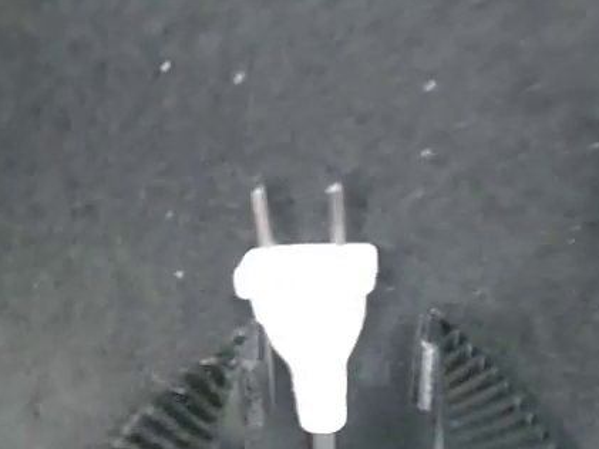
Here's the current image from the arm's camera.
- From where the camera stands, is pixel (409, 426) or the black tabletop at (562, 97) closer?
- The nearer one is the black tabletop at (562, 97).
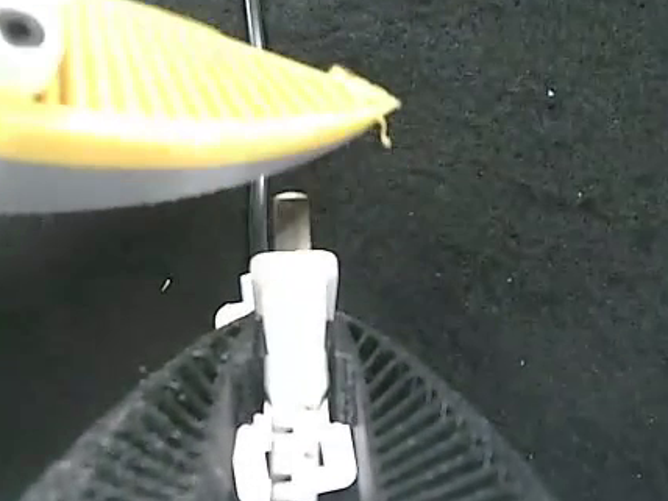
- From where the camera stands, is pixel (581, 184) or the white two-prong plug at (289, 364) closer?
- The nearer one is the white two-prong plug at (289, 364).
